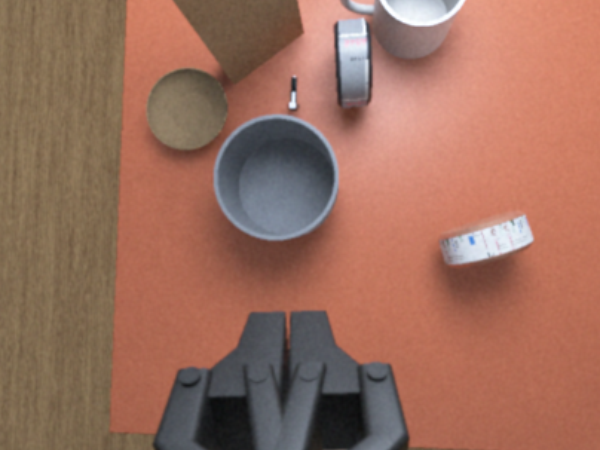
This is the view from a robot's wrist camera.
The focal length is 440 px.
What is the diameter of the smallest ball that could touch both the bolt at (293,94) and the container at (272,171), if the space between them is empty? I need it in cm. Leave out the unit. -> 2.7
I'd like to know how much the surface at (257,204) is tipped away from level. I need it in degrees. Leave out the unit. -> 0
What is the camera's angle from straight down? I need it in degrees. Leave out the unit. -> 6
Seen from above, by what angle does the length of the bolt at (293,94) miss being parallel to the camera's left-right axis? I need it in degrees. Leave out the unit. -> 88
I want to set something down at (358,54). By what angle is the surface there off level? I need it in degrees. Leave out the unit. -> 9
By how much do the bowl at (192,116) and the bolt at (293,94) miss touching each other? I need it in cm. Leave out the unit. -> 6.5
